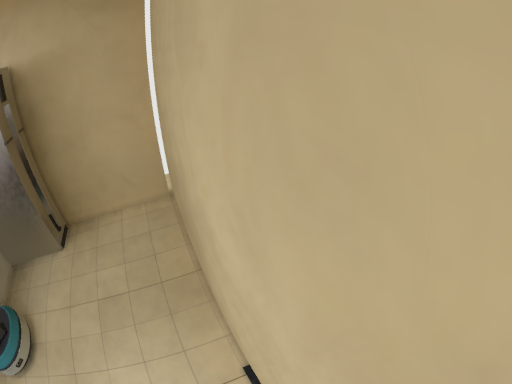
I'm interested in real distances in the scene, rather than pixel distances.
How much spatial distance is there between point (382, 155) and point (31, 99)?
2.420 meters

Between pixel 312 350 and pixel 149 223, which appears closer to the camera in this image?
pixel 312 350

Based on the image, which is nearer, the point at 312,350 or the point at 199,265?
the point at 312,350

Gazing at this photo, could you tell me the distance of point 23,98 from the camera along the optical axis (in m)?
1.050

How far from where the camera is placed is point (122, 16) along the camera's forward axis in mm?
1195

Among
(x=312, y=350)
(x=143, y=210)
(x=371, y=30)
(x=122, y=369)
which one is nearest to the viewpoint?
(x=371, y=30)

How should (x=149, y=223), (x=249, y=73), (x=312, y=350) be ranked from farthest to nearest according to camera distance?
(x=149, y=223) → (x=312, y=350) → (x=249, y=73)

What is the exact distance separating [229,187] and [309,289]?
226mm

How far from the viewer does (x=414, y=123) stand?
0.286 feet

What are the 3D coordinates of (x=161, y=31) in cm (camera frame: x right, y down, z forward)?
(-44.9, -76.3, 79.6)

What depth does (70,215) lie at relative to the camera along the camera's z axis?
1.881 metres

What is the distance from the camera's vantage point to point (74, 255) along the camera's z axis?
1.618 meters

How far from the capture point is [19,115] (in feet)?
3.588

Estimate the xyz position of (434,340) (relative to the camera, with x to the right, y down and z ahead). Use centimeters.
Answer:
(11.7, 9.7, 8.8)

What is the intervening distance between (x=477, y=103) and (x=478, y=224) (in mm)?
54

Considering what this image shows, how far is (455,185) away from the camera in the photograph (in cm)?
7.4

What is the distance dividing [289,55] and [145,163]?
2.264 metres

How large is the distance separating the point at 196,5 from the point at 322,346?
0.594 metres

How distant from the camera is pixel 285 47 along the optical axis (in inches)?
6.08

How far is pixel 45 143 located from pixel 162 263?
1.630 meters

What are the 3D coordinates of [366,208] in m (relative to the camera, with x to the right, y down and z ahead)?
(0.072, 0.011, 0.132)

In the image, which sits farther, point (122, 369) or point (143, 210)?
point (143, 210)

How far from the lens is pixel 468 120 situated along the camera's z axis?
2.39 inches
